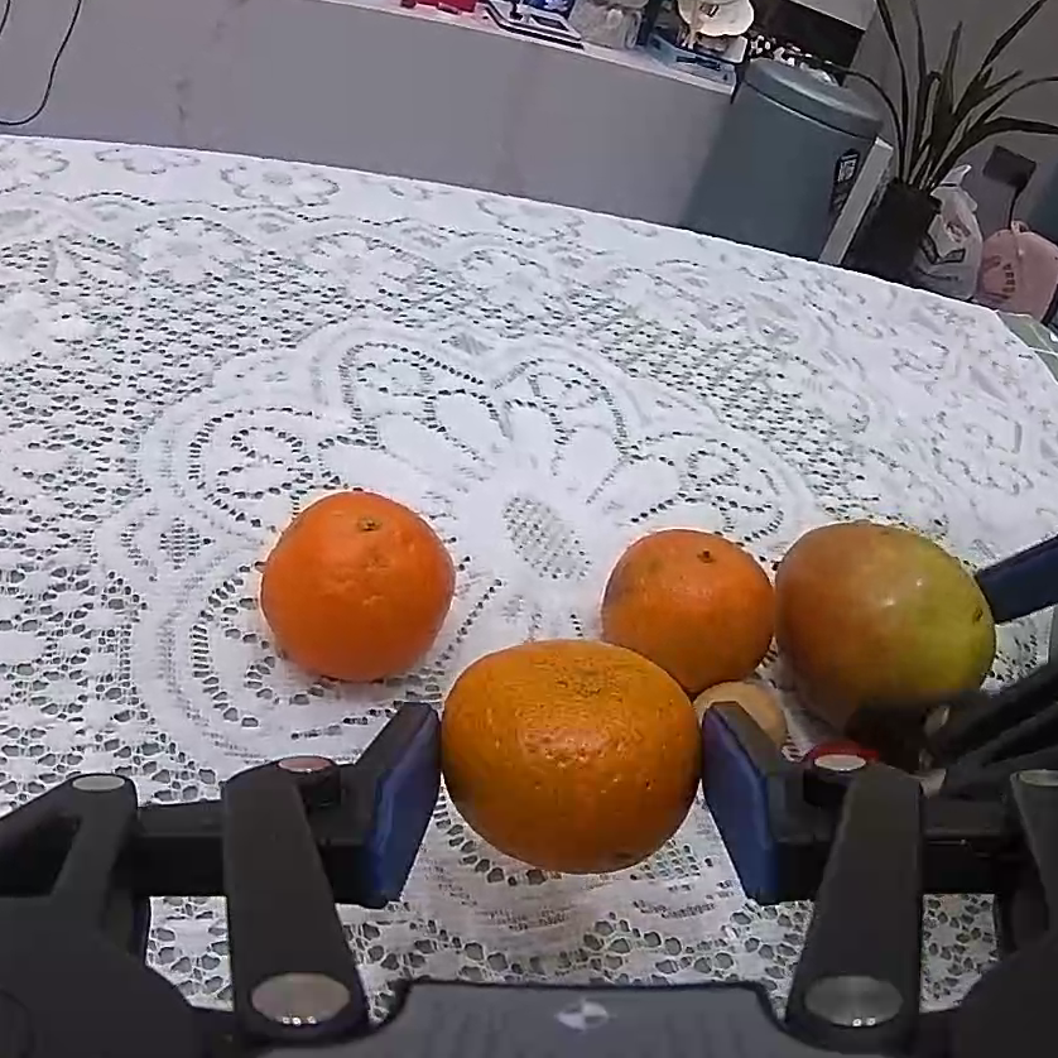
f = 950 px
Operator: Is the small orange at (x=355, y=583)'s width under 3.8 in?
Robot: Yes
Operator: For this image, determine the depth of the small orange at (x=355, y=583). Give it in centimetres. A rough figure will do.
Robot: 21 cm
